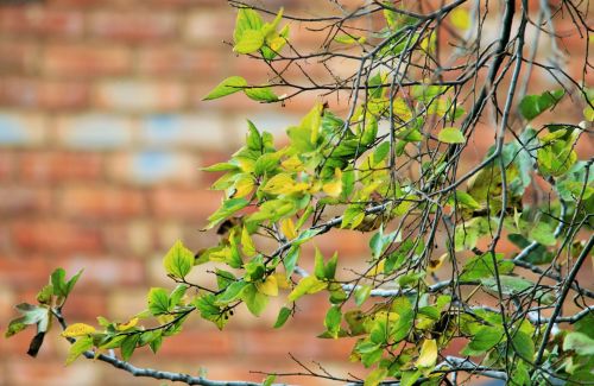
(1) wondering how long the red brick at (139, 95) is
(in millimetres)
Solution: 209 mm
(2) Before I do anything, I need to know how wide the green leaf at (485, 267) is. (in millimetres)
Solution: 33 mm
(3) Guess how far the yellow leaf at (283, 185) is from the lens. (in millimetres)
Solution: 2217 mm
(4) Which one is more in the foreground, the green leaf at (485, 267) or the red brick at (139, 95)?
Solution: The green leaf
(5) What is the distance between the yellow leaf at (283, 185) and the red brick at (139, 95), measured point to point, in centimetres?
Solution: 186 cm
